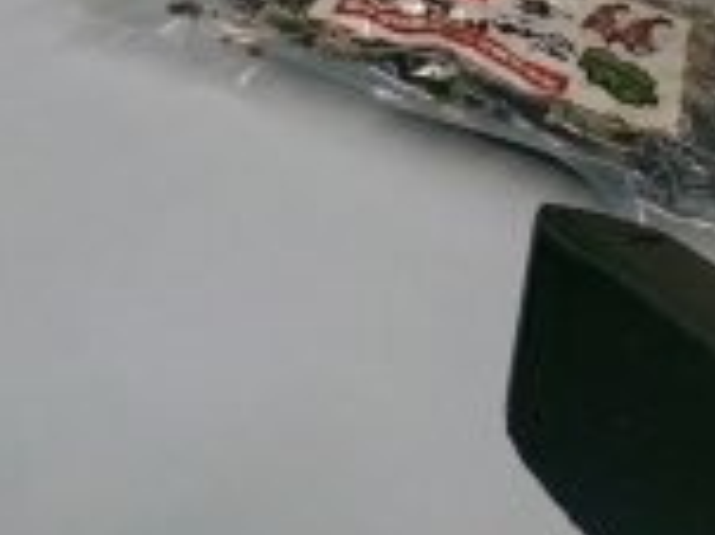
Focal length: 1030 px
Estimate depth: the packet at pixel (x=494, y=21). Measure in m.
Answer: Estimated at 0.364 m.
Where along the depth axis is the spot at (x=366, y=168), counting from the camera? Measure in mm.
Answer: About 313 mm.
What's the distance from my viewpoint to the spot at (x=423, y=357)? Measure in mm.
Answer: 258 mm.
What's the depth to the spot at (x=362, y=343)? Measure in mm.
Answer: I'd estimate 256 mm.
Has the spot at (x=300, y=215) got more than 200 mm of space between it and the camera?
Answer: yep
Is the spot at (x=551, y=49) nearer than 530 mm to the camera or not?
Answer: yep
